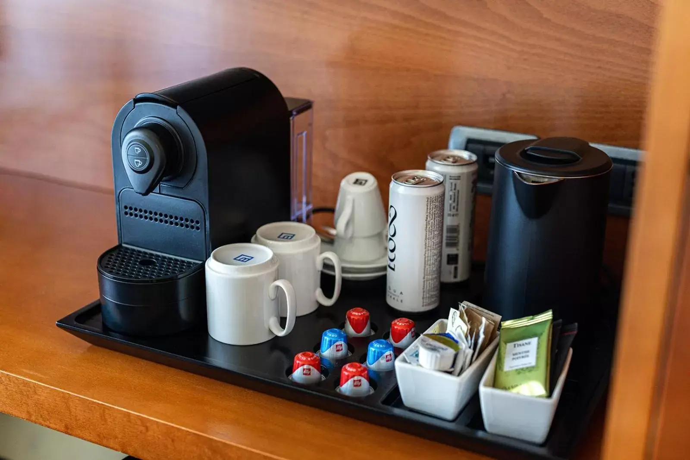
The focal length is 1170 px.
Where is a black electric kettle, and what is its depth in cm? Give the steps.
Position in the image: (547, 228)
Edge pixels: (534, 314), (559, 137)
Span in pixels = sqrt((559 - 534)^2 + (314 - 137)^2) = 179 px
Physical span ≈ 17.9 cm
Depth = focal length * physical span / span in pixels = 1170 * 17.9 / 179 = 117.0 cm
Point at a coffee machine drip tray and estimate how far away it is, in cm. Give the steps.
Position in the image: (148, 292)
Edge pixels: (98, 280), (203, 301)
Span in pixels = sqrt((203 - 98)^2 + (301 - 280)^2) = 107 px
Physical span ≈ 11.1 cm
Depth = focal length * physical span / span in pixels = 1170 * 11.1 / 107 = 121.4 cm
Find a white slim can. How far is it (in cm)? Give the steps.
Position in the image: (415, 240)
Edge pixels: (412, 310), (417, 170)
Span in pixels = sqrt((417 - 412)^2 + (310 - 170)^2) = 140 px
Physical span ≈ 15.1 cm
Depth = focal length * physical span / span in pixels = 1170 * 15.1 / 140 = 126.2 cm
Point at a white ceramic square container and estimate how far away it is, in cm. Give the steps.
Position in the image: (440, 383)
Edge pixels: (400, 395), (488, 364)
Span in pixels = sqrt((488 - 400)^2 + (395 - 364)^2) = 93 px
Physical span ≈ 8.6 cm
Depth = focal length * physical span / span in pixels = 1170 * 8.6 / 93 = 108.2 cm
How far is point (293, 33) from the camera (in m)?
1.507
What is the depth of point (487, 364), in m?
1.111
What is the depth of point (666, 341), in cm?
89.9
